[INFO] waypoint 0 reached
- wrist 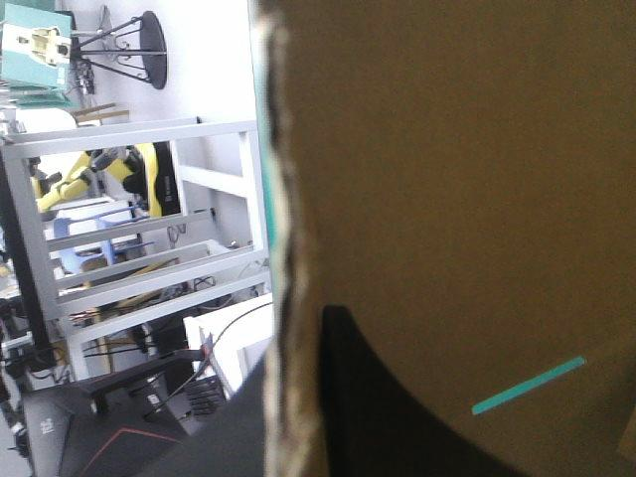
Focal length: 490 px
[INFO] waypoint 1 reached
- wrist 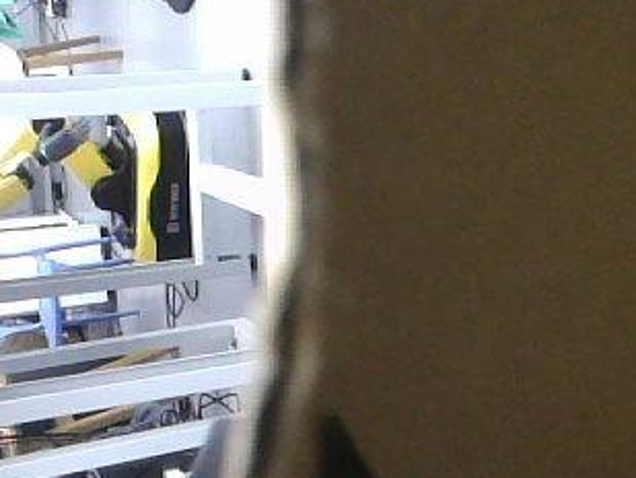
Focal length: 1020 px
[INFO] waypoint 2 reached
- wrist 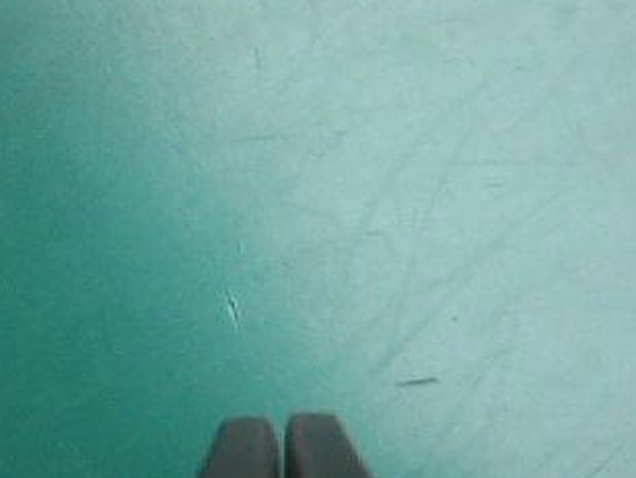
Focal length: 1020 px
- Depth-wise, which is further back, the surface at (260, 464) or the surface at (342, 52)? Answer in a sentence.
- The more distant is the surface at (342, 52).
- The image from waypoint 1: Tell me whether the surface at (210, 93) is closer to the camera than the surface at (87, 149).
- yes
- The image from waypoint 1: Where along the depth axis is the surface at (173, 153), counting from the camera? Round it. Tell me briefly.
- Looks like 4.3 metres.
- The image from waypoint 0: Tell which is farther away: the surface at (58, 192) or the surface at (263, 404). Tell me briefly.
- The surface at (58, 192), by depth.
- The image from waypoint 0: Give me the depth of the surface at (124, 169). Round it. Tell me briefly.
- Somewhere near 4.1 metres.
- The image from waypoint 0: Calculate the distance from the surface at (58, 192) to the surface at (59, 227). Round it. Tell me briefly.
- Close to 0.3 metres.
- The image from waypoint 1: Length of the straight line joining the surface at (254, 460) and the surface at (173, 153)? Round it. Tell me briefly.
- ~4.2 metres
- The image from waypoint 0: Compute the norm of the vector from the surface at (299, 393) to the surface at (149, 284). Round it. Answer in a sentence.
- It's about 3.2 metres.
